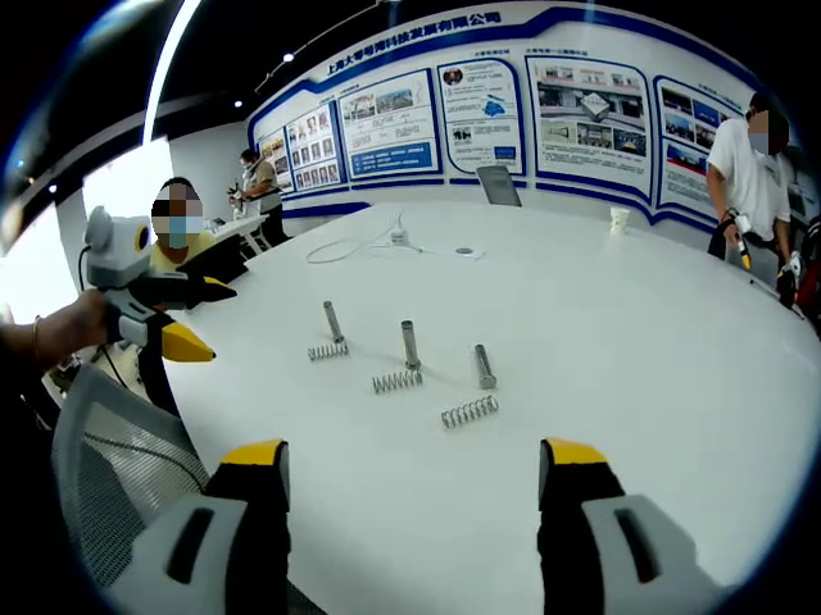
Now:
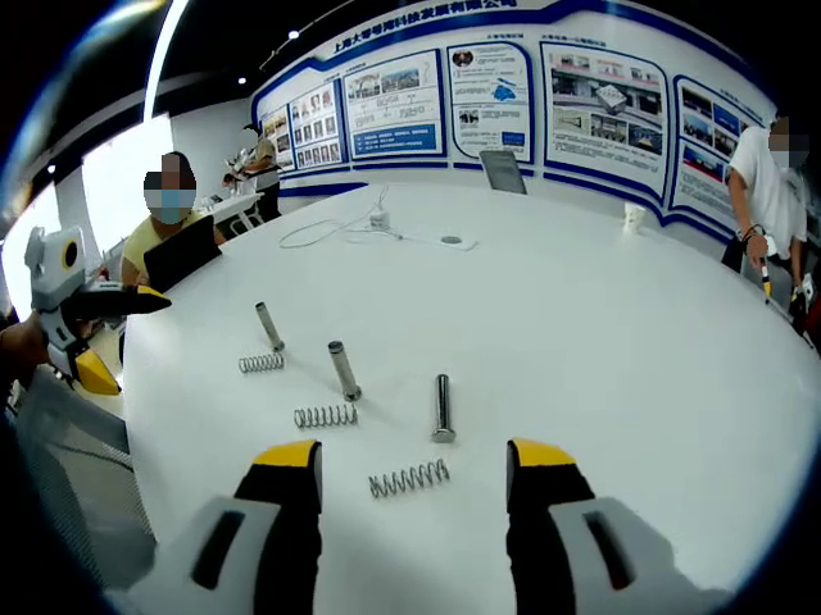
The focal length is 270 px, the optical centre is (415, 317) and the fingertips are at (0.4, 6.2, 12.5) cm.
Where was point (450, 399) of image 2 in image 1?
[488, 359]
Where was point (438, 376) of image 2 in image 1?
[476, 346]
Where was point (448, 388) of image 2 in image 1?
[485, 353]
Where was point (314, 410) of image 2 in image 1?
[388, 376]
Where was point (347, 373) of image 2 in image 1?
[412, 347]
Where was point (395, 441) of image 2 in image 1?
[452, 391]
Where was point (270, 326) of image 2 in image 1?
[334, 321]
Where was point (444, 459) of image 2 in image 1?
[493, 395]
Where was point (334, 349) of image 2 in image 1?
[406, 325]
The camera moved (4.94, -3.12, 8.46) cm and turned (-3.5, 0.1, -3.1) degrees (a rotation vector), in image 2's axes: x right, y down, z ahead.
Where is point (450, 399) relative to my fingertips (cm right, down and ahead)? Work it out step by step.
In image 1: (488, 359)
Lens distortion: small
With the camera's turn undone = (488, 359) rotated by (3.5, -0.1, 3.1) degrees = (485, 346)
Parallax in y = 346 - 399 = -53 px
Pixels from centre = 346 - 317 = 29 px
Depth = (focal length * move down - pixels from centre * move ahead) / parallax = (270 * (-3.12) - 29 * 8.46) / (-53) = (-842.4 - 245.34) / (-53) = -1087.74 / (-53) = 20.5 cm
Right of the camera: about 2.8 cm
Down from the camera: about 6.5 cm
From the fingertips = (right, down, depth) - fingertips = (2.8, 6.5, 20.5) - (0.4, 6.2, 12.5) = (2.4, 0.3, 8.0) cm
Between the fingers? no
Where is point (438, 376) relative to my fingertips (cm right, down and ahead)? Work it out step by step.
In image 1: (476, 346)
Lens distortion: small
With the camera's turn undone = (476, 346) rotated by (3.5, -0.1, 3.1) degrees = (474, 333)
Parallax in y = 333 - 376 = -43 px
Pixels from centre = 333 - 317 = 16 px
Depth = (focal length * move down - pixels from centre * move ahead) / parallax = (270 * (-3.12) - 16 * 8.46) / (-43) = (-842.4 - 135.36) / (-43) = -977.76 / (-43) = 22.7 cm
Right of the camera: about 2.0 cm
Down from the camera: about 5.1 cm
From the fingertips = (right, down, depth) - fingertips = (2.0, 5.1, 22.7) - (0.4, 6.2, 12.5) = (1.6, -1.1, 10.2) cm
Between the fingers? no
